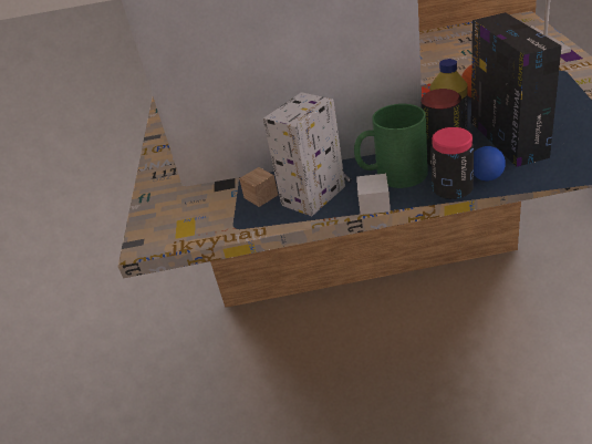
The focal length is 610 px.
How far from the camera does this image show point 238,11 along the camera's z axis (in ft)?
3.072

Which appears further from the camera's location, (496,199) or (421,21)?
(421,21)

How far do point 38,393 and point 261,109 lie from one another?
4.323 ft

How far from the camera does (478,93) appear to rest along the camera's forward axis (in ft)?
3.524

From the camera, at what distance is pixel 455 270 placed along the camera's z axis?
200.1cm

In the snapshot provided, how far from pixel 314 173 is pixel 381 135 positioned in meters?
0.124

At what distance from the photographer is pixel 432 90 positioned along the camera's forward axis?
3.459ft

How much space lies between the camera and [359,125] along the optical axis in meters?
1.070

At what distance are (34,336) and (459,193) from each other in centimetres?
166.0

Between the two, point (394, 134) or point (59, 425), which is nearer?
point (394, 134)

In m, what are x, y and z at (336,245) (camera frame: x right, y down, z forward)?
(0.132, 0.073, 1.932)

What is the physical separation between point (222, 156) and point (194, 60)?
0.184 metres

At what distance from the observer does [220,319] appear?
2003 millimetres

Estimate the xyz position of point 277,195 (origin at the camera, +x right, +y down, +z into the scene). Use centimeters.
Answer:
(-3.2, -4.6, 105.1)

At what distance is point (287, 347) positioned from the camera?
186.3 cm

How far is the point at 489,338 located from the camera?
176.1 centimetres
